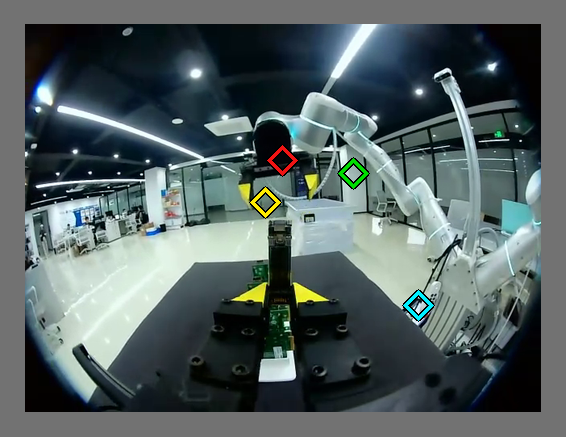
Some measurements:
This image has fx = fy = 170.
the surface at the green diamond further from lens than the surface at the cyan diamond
yes
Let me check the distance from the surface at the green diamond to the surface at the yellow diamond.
3.07 m
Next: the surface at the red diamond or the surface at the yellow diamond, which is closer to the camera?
the surface at the red diamond
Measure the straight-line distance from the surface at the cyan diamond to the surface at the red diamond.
0.98 m
